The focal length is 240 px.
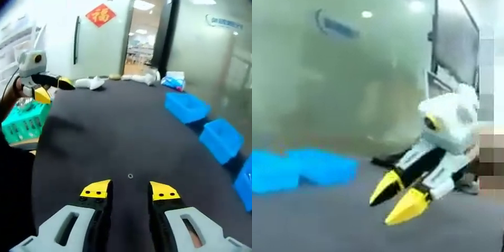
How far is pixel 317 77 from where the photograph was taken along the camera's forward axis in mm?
847

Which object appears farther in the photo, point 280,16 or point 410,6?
point 410,6

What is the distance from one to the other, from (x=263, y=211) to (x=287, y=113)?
18.82 inches

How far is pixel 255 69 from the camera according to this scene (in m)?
0.650

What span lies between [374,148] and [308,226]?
86.1 centimetres

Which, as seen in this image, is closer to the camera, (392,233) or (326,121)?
(392,233)

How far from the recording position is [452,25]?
2.955ft

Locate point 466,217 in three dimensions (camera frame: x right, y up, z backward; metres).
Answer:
(0.216, -0.194, -0.496)

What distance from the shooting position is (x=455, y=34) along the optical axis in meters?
0.935

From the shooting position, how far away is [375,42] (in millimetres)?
1088

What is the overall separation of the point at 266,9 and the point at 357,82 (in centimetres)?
48.8

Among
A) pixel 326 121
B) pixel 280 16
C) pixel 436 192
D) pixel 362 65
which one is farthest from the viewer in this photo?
pixel 362 65

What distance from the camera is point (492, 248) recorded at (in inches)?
14.14

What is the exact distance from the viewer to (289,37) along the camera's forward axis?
730 mm

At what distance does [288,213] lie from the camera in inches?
13.83

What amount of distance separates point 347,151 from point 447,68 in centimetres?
54.9

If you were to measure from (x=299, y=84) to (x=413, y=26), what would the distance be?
0.887 metres

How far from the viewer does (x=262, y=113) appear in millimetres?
688

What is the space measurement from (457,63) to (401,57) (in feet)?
1.210

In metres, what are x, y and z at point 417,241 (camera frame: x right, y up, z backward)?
(0.071, -0.175, -0.344)

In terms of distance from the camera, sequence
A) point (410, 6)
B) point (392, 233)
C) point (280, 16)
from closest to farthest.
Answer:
point (392, 233), point (280, 16), point (410, 6)

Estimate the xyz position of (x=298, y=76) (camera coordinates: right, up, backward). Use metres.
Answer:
(-0.264, 0.177, -0.781)

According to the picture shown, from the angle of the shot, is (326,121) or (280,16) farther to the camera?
(326,121)
